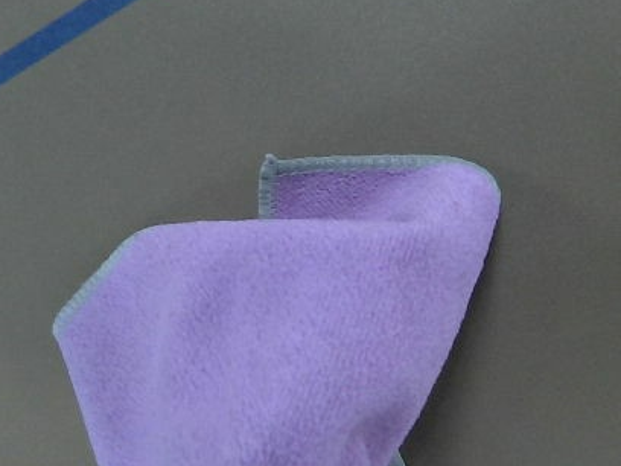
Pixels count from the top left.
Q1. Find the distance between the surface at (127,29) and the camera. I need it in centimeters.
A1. The surface at (127,29) appears at a camera distance of 26.4 cm.

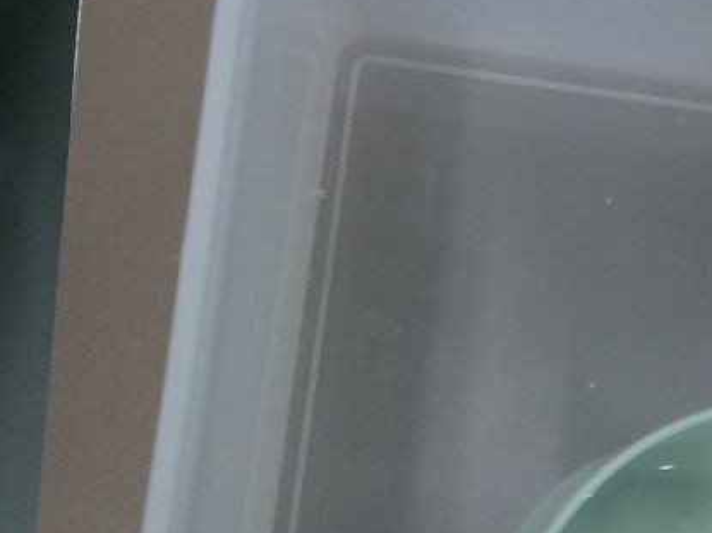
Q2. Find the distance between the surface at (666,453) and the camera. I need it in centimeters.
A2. The surface at (666,453) appears at a camera distance of 20.2 cm.

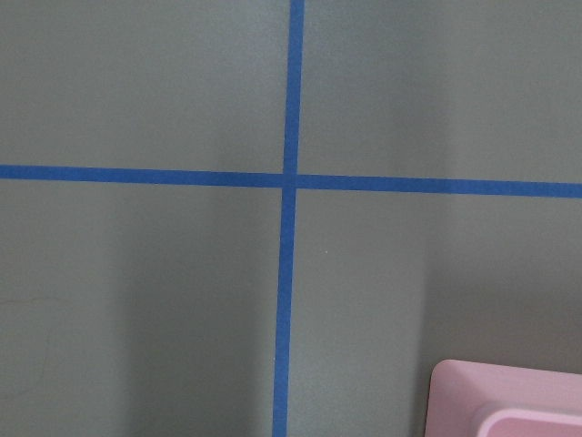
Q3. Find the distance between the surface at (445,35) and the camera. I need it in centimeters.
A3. The surface at (445,35) appears at a camera distance of 29.0 cm.

